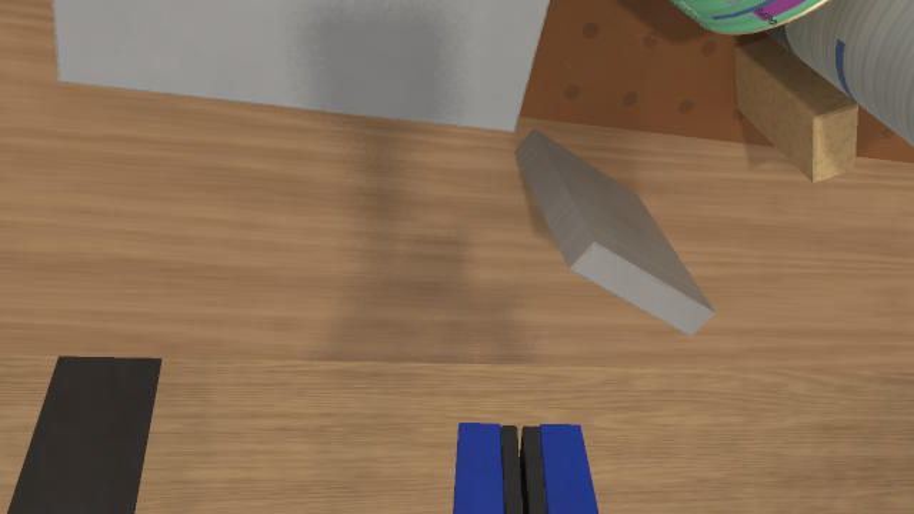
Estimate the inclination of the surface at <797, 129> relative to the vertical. About 0°
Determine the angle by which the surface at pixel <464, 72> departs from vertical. About 90°
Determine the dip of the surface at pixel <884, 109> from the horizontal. About 89°
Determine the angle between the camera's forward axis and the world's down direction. About 37°
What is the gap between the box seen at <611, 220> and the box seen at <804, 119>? About 5.1 centimeters
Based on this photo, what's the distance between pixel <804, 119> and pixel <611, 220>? About 6.9 centimeters
